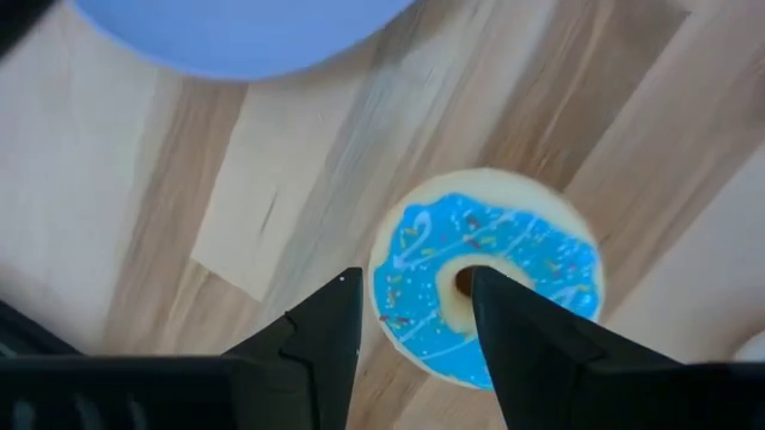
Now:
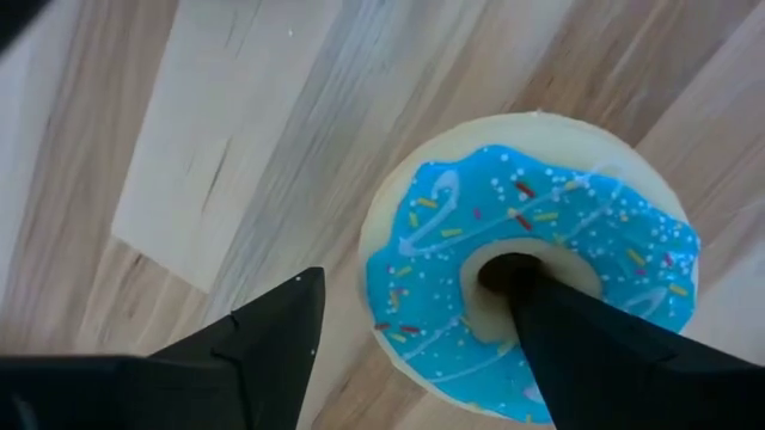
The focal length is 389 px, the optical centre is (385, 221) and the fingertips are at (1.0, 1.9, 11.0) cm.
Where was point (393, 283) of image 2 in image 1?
[390, 287]
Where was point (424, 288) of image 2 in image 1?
[411, 290]
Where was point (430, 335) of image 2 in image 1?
[417, 323]
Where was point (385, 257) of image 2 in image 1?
[384, 269]
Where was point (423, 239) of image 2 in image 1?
[410, 256]
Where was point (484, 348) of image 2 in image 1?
[459, 335]
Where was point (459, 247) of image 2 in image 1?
[433, 261]
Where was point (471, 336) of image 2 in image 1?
[445, 325]
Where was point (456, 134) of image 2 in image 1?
[430, 185]
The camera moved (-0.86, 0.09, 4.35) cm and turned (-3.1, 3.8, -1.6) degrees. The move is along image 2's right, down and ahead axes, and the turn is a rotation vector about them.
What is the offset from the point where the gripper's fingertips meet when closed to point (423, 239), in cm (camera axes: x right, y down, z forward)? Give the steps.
Match in image 1: (410, 256)
Lens distortion: small
Corrected for the turn = (410, 256) rotated by (3.1, -3.8, 1.6) degrees = (383, 235)
Parallax in x = 383 - 423 = -40 px
Pixels from centre = 383 - 385 = -2 px
Depth = (focal length * move right - pixels from centre * move ahead) / parallax = (389 * (-0.86) - (-2) * 4.35) / (-40) = (-334.54 - (-8.7)) / (-40) = -325.84 / (-40) = 8.1 cm
Right of the camera = (x - centre x) * depth / focal length = (423 - 385) * 8.1 / 389 = 0.8 cm
Down from the camera = (y - centre y) * depth / focal length = (239 - 221) * 8.1 / 389 = 0.4 cm
Offset = (right, down, depth) - fingertips = (0.8, 0.4, 8.1) - (1.0, 1.9, 11.0) = (-0.2, -1.5, -2.9) cm
Would the fingertips close on that exact spot? no
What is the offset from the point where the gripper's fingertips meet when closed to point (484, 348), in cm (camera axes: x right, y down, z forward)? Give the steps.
Match in image 1: (459, 335)
Lens distortion: small
Corrected for the turn = (459, 335) rotated by (3.1, -3.8, 1.6) degrees = (429, 313)
Parallax in x = 429 - 484 = -55 px
Pixels from centre = 429 - 385 = 44 px
Depth = (focal length * move right - pixels from centre * move ahead) / parallax = (389 * (-0.86) - 44 * 4.35) / (-55) = (-334.54 - 191.4) / (-55) = -525.94 / (-55) = 9.6 cm
Right of the camera = (x - centre x) * depth / focal length = (484 - 385) * 9.6 / 389 = 2.4 cm
Down from the camera = (y - centre y) * depth / focal length = (348 - 221) * 9.6 / 389 = 3.1 cm
Offset = (right, down, depth) - fingertips = (2.4, 3.1, 9.6) - (1.0, 1.9, 11.0) = (1.4, 1.2, -1.4) cm
Would the fingertips close on that exact spot? yes
